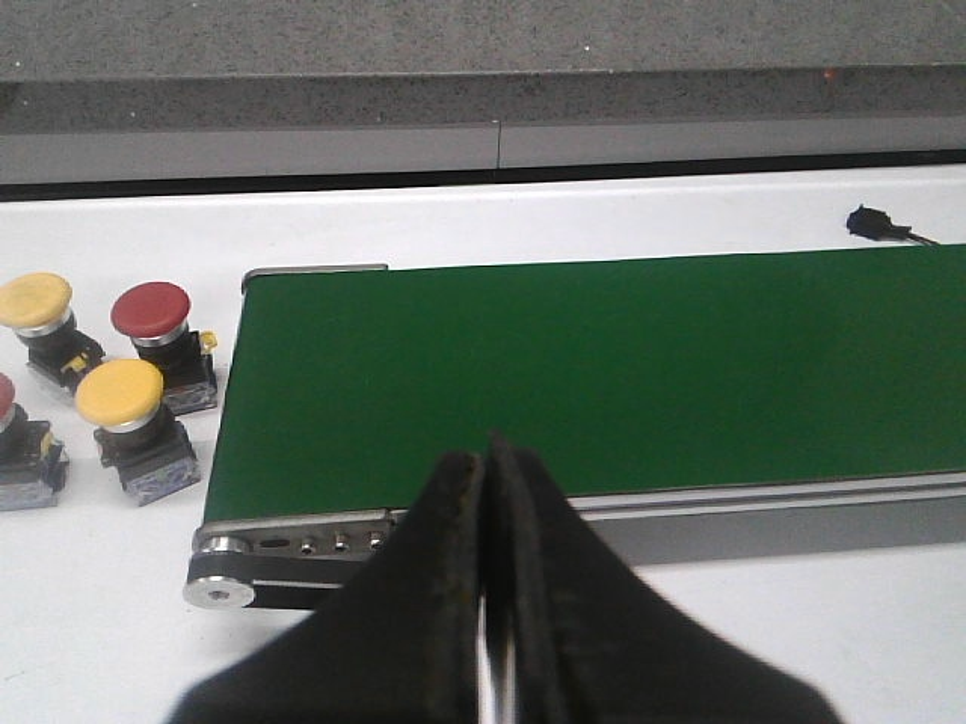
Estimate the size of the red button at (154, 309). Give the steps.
Real span: about 3.7 cm
Opposite edges: (112, 309), (187, 309)
Apparent span = 187 - 112 = 75 px
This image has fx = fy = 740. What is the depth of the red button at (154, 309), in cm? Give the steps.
Depth = focal length * real span / apparent span = 740 * 3.7 / 75 = 36.5 cm
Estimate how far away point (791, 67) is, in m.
0.529
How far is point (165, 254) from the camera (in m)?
0.518
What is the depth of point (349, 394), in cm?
35.4
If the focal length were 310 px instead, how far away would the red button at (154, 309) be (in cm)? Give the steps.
Depth = focal length * real span / apparent span = 310 * 3.7 / 75 = 15.3 cm
